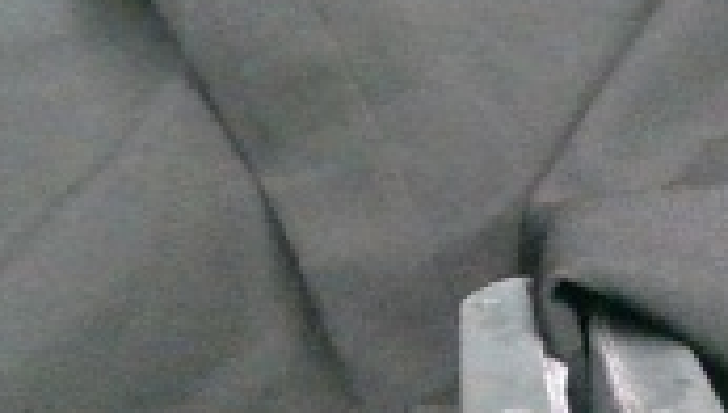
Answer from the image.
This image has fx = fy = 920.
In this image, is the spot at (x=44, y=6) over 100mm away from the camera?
Yes.
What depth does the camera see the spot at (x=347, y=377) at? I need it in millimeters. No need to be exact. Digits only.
95
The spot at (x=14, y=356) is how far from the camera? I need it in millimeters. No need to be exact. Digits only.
109
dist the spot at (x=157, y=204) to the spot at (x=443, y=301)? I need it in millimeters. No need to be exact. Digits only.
42
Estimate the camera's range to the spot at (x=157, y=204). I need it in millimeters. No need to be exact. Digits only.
121
